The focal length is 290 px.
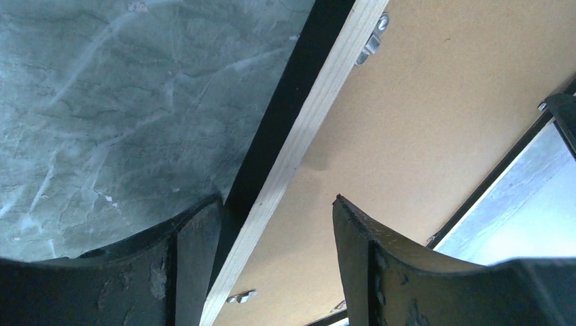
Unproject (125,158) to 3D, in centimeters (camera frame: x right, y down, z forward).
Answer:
(-6.2, -0.2, 11.2)

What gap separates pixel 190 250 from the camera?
0.102 metres

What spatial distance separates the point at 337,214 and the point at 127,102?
97 mm

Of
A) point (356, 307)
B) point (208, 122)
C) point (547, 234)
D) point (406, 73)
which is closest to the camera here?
point (356, 307)

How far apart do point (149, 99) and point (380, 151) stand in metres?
0.139

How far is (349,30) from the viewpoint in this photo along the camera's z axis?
11.0 centimetres

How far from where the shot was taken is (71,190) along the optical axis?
0.357 feet

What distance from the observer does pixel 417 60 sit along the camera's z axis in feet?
0.503

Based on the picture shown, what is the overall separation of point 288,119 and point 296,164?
0.079ft

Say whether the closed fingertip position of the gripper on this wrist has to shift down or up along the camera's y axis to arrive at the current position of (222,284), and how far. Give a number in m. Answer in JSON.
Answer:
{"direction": "down", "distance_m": 0.050}

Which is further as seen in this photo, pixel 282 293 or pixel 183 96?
pixel 282 293

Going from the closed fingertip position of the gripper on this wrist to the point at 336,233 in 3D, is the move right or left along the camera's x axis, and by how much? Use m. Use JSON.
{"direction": "right", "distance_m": 0.029}

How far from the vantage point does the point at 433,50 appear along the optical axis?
0.510ft

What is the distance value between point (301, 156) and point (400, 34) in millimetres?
74

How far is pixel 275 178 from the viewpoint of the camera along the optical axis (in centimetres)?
13.7

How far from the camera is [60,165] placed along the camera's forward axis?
102 millimetres

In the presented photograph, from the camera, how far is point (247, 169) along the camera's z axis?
0.466ft

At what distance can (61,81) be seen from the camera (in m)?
0.087

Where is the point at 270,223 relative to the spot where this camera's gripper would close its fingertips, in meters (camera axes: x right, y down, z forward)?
(-0.004, 0.017, 0.024)

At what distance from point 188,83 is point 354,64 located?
0.074 m

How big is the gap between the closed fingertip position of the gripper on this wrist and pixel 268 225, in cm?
3.1

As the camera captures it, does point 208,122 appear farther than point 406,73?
No

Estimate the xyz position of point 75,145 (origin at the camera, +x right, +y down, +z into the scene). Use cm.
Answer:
(-7.3, -0.7, 10.0)

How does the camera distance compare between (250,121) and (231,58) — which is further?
(250,121)

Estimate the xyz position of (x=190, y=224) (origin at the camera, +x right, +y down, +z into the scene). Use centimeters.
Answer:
(-3.4, 2.1, 10.2)

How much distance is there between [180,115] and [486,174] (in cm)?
34.6

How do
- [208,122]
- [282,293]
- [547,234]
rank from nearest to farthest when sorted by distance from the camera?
[208,122], [282,293], [547,234]
